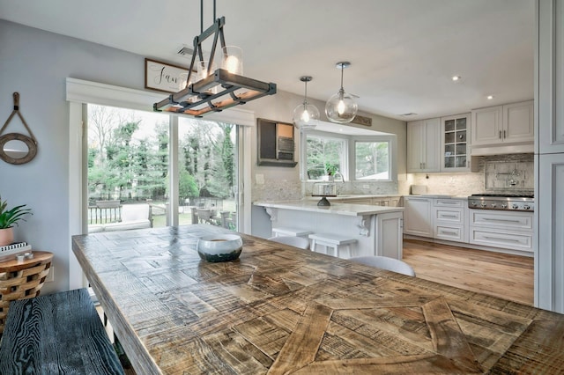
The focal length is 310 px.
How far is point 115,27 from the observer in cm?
248

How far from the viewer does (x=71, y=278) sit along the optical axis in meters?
2.67

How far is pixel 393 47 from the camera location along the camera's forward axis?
9.29 feet

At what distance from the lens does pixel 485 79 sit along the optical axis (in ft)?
12.3

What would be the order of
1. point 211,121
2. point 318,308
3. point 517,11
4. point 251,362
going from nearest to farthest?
point 251,362
point 318,308
point 517,11
point 211,121

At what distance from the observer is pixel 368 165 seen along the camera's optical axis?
6.24 m

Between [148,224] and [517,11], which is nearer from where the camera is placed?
[517,11]

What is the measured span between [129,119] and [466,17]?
3047 millimetres

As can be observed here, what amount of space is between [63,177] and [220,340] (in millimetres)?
2614

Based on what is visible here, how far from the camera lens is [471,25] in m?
2.45

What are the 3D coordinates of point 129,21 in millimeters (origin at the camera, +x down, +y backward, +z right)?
(-1279, -2385, -1170)

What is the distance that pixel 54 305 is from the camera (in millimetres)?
1716

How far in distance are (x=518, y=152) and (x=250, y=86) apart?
506 centimetres

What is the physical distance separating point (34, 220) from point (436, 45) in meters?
3.75

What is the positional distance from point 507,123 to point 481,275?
2.67m

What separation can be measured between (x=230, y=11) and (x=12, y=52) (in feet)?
5.76

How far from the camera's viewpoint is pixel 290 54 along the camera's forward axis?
3.01m

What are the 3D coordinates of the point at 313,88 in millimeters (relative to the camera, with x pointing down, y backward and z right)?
(-1313, -4102, 414)

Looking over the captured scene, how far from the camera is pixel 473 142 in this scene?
17.4 feet

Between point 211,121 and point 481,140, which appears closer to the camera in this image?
point 211,121

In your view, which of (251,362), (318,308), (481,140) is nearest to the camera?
(251,362)

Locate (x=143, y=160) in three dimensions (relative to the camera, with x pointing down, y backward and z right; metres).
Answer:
(-0.27, -3.15, -1.41)
